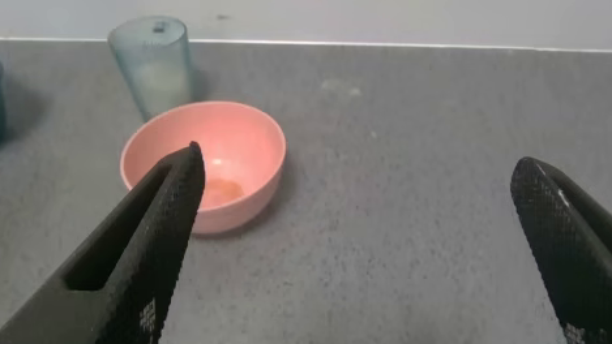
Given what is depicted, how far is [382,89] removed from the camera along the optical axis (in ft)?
1.928

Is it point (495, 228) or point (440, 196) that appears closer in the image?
point (495, 228)

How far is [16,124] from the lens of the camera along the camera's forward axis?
0.549m

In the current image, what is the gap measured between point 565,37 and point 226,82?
1.734 ft

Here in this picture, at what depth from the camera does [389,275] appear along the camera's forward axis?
37.0 cm

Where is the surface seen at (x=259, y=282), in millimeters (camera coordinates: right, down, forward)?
(-41, 97, 370)

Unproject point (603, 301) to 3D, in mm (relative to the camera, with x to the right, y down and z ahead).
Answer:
(57, 25, 78)

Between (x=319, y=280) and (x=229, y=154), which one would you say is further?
(x=229, y=154)

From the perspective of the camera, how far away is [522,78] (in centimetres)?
60.3

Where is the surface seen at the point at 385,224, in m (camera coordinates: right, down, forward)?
(0.078, 0.052, 0.413)

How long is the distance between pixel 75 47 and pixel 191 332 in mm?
562

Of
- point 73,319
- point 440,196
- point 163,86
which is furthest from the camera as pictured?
point 163,86

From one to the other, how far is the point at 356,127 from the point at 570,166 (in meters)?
0.249

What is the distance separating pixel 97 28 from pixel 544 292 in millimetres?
720

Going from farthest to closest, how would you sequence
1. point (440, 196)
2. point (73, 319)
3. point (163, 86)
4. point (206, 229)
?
point (163, 86)
point (440, 196)
point (206, 229)
point (73, 319)

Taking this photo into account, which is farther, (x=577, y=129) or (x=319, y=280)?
(x=577, y=129)

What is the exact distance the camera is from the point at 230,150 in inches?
17.98

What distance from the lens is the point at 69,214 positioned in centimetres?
43.5

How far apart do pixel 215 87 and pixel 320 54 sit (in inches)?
6.89

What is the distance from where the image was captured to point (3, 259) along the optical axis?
395 millimetres

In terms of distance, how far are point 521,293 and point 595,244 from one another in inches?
12.23

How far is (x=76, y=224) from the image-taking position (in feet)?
1.391

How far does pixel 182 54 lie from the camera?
18.98 inches
